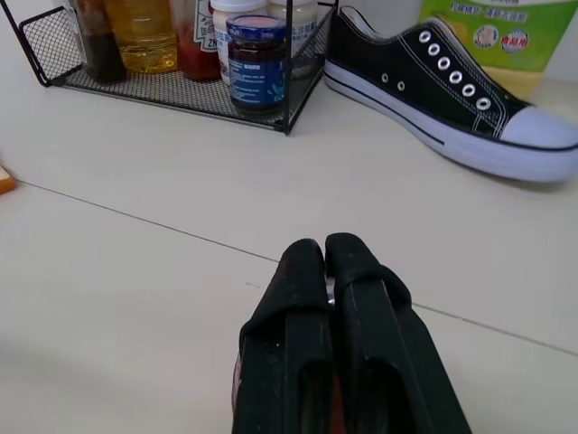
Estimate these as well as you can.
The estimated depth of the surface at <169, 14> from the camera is 377 mm.
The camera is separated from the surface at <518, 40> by 338 mm.
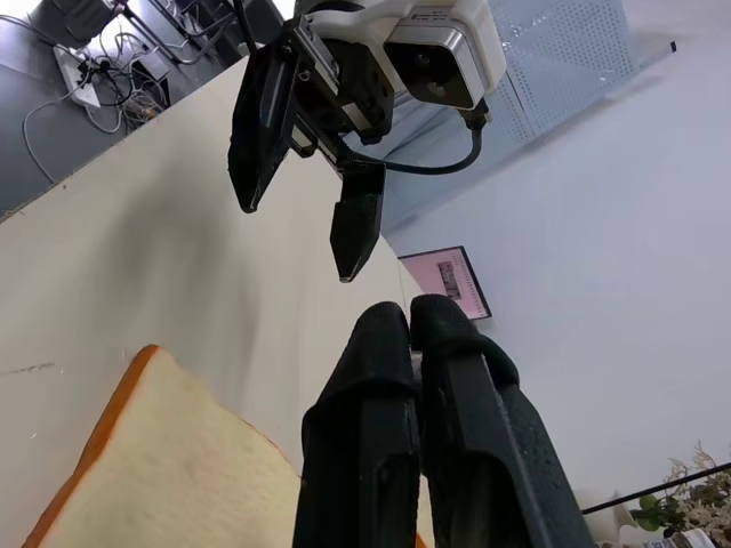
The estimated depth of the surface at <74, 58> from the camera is 1348 mm.
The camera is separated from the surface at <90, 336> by 176 mm.
